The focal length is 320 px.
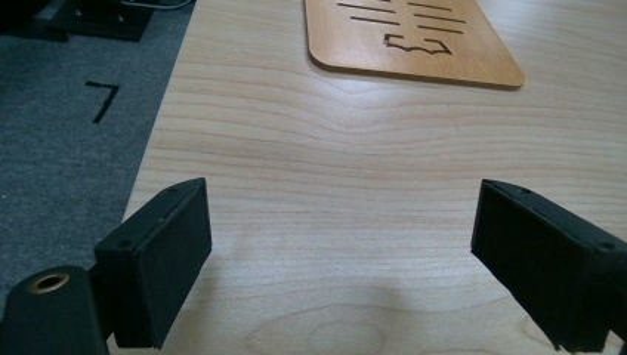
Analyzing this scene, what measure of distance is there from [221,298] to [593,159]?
0.671 ft

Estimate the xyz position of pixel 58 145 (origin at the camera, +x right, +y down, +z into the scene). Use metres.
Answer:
(-0.695, -0.088, 0.867)

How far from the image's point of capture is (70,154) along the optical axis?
33.73 inches

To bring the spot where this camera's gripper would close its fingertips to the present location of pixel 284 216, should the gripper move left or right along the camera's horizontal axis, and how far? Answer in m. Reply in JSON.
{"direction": "left", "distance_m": 0.021}

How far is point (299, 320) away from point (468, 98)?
0.156 meters

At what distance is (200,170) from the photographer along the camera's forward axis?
5.20 inches

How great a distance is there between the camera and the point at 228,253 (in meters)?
0.115

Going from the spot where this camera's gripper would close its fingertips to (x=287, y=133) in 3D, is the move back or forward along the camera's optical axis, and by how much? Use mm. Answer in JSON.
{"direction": "forward", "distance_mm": 37}

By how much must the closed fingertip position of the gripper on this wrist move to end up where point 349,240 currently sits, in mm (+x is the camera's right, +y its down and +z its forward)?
(4, 17, 12)

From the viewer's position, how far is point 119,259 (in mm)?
61

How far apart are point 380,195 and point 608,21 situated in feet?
1.022

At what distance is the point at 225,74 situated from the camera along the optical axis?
166 mm

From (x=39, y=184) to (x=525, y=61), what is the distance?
3.346 ft

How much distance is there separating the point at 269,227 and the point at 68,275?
6.9cm

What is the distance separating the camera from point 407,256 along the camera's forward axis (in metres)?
0.125

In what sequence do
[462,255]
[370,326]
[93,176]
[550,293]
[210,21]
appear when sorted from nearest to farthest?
1. [550,293]
2. [370,326]
3. [462,255]
4. [210,21]
5. [93,176]

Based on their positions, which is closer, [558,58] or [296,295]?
[296,295]

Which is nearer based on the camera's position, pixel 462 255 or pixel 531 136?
pixel 462 255

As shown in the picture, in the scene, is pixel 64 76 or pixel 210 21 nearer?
pixel 210 21

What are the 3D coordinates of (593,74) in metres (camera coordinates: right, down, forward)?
(0.200, -0.074, 0.228)

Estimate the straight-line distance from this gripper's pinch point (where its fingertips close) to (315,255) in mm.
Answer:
24

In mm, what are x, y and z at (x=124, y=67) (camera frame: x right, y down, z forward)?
(-637, -373, 1075)

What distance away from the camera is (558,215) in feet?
0.238

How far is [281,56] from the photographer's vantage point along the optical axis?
7.13 inches

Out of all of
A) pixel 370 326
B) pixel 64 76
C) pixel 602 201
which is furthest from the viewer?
pixel 64 76

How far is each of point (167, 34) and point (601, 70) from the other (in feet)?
4.322

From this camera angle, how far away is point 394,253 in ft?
0.410
